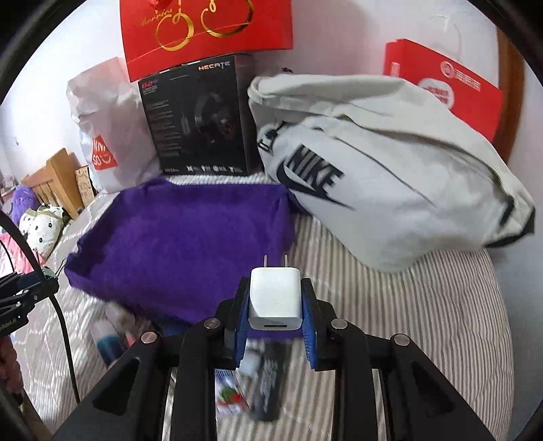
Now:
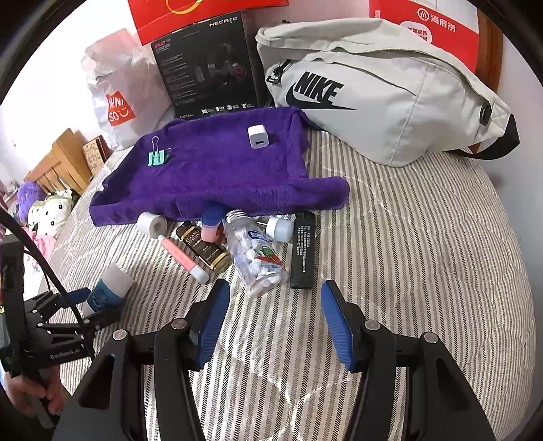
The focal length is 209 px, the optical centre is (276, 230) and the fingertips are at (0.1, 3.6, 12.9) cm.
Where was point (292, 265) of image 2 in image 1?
[254, 400]
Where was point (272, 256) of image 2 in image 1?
[232, 398]
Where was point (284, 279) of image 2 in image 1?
[245, 411]
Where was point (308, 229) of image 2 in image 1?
[275, 366]
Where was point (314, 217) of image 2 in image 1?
[284, 350]
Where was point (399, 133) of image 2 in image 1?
[403, 246]
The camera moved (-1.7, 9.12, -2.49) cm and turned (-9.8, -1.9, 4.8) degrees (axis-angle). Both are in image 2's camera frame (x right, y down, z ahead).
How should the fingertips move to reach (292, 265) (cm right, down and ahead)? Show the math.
Same point in image 1: (254, 400)
Lens distortion: too large to triangulate
Depth ≈ 18.3 cm
Right of the camera = (x - centre x) × depth / focal length = (292 - 276) × 18.3 / 209 = 1.4 cm
Down from the camera = (y - centre y) × depth / focal length = (265 - 230) × 18.3 / 209 = 3.1 cm
Offset = (right, down, depth) - fingertips = (1.4, 3.1, 18.3) - (0.1, 3.6, 12.9) = (1.3, -0.5, 5.4) cm
Between the fingers? no
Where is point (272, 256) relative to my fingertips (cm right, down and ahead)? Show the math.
Same point in image 1: (232, 398)
Lens distortion: too large to triangulate
Depth ≈ 17.2 cm
Right of the camera = (x - centre x) × depth / focal length = (272 - 276) × 17.2 / 209 = -0.3 cm
Down from the camera = (y - centre y) × depth / focal length = (256 - 230) × 17.2 / 209 = 2.1 cm
Offset = (right, down, depth) - fingertips = (-0.3, 2.1, 17.2) - (0.1, 3.6, 12.9) = (-0.4, -1.5, 4.3) cm
Between the fingers? no
